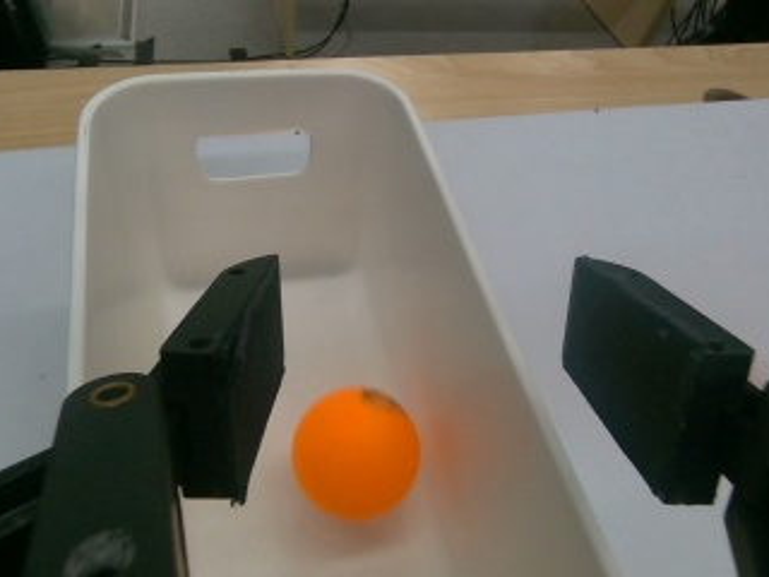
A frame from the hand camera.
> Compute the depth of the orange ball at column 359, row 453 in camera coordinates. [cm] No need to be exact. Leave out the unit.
16
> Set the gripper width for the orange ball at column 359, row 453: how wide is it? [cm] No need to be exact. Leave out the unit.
4
